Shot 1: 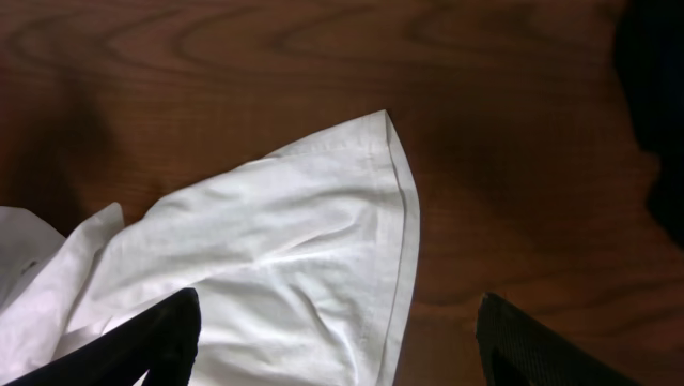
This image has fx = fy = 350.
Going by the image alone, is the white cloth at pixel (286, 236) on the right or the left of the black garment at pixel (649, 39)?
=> left
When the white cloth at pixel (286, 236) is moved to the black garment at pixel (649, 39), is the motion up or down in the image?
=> up
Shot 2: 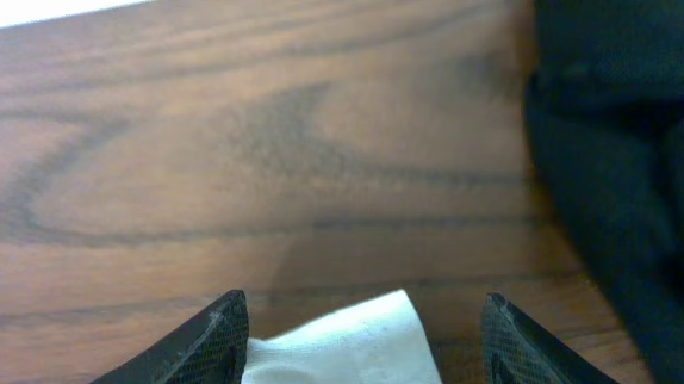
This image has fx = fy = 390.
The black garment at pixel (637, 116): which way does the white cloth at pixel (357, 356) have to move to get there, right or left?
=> right
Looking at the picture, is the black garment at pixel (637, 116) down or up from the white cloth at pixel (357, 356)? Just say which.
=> up
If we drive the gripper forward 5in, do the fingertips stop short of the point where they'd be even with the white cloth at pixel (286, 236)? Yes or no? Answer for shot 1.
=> yes
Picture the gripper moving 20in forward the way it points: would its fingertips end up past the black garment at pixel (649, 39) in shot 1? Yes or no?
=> yes
